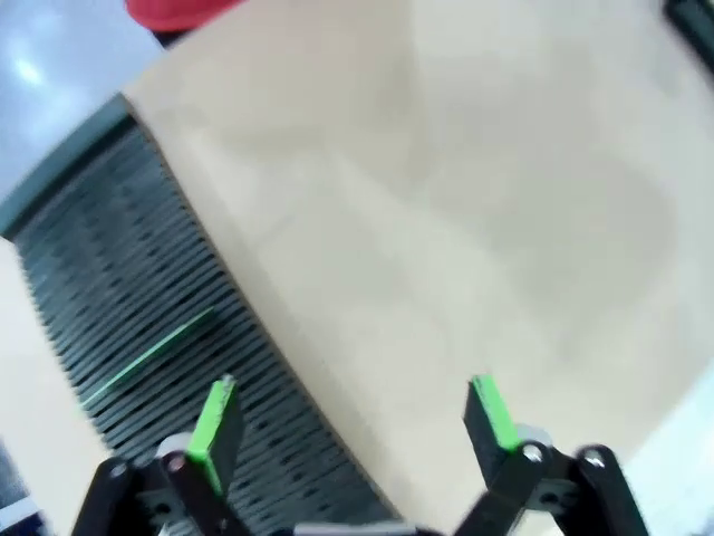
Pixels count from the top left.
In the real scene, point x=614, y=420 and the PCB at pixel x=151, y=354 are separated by 40 cm, point to point.
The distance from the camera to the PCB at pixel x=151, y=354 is 28 cm.
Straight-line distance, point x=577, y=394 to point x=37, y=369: 50 cm.
